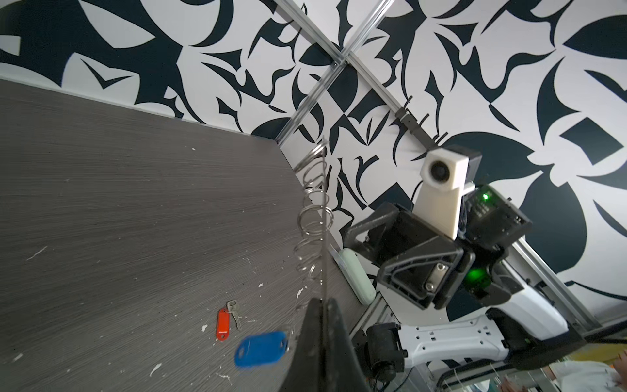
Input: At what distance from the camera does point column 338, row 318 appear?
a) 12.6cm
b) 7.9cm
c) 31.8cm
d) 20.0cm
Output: b) 7.9cm
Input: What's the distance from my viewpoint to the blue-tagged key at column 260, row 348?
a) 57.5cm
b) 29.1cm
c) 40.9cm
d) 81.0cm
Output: c) 40.9cm
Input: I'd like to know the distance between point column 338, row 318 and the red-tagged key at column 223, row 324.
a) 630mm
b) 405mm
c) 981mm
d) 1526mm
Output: b) 405mm
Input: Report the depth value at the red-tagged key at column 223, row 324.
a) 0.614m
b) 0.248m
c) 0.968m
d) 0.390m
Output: d) 0.390m
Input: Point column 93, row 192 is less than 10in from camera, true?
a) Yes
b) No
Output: b) No
